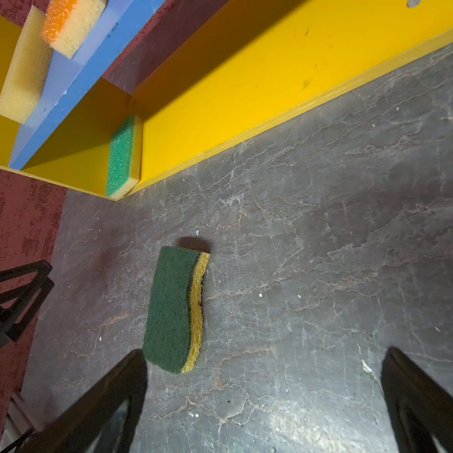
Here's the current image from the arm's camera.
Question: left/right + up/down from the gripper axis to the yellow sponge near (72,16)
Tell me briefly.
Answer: Shift 142 millimetres left and 131 millimetres up.

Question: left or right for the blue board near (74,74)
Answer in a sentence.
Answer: In the photo, the blue board is found to the left of the gripper.

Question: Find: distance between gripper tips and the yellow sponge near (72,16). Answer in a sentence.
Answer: The straight-line distance between the gripper tips and the yellow sponge near (72,16) is 257 millimetres.

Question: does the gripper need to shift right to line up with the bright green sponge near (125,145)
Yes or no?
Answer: no

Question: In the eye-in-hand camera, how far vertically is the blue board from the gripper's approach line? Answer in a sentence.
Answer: In tool coordinates, the vertical delta from the gripper's pointing axis to the blue board is 96 millimetres up.

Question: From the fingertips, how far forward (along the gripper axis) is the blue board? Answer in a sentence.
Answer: The fingertips would draw even with the blue board after a forward move of 169 millimetres.

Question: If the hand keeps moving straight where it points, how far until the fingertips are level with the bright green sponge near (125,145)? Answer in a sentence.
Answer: The axial distance from the jaws to the bright green sponge near (125,145) is 343 millimetres.

